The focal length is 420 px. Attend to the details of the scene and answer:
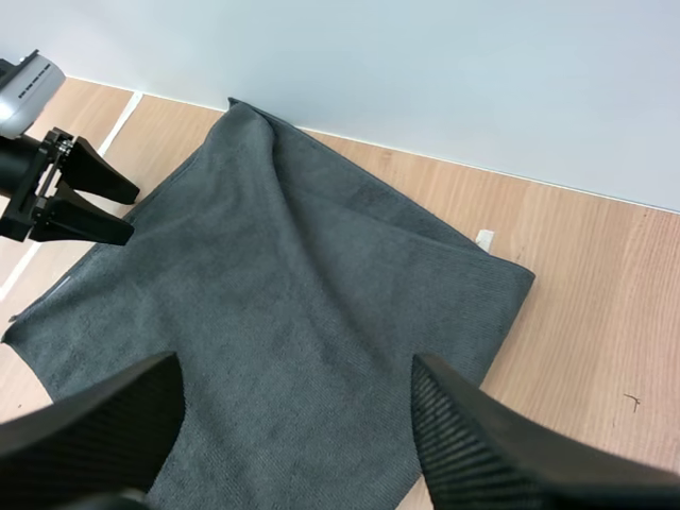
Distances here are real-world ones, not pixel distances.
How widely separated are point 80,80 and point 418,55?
1.645 feet

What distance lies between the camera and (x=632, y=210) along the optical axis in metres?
0.327

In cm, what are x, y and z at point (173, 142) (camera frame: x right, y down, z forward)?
(-19.4, -13.1, 47.0)

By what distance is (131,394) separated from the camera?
0.090 metres

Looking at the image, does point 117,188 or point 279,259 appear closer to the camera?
point 279,259

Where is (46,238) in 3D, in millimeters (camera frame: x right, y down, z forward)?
(-273, -18, 377)

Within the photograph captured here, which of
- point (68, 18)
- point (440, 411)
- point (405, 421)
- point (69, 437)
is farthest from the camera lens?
point (68, 18)

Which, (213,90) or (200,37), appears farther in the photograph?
(213,90)

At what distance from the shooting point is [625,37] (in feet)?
0.708

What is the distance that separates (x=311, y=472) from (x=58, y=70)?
379mm

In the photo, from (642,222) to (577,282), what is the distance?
0.072 meters

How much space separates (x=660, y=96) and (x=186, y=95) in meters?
0.448

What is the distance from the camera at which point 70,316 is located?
15.95 inches

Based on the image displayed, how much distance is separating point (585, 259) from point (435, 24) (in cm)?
20.9

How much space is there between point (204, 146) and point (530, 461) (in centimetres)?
46.0

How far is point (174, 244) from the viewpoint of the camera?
41.1 centimetres

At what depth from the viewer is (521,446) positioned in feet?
0.213

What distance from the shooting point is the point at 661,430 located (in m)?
0.270

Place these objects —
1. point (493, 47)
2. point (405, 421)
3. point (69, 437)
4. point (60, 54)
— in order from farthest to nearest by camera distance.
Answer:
point (60, 54), point (405, 421), point (493, 47), point (69, 437)

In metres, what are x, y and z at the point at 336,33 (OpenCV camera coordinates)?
(-0.005, -0.162, 0.296)

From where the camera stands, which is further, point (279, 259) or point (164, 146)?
point (164, 146)

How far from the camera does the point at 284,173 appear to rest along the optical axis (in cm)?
41.8

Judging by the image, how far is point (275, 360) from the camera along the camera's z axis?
0.346 metres
